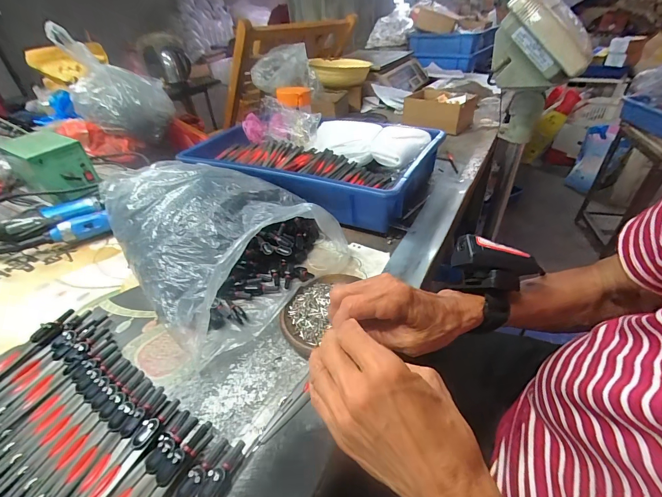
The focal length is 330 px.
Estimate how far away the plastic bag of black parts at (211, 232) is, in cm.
46.2
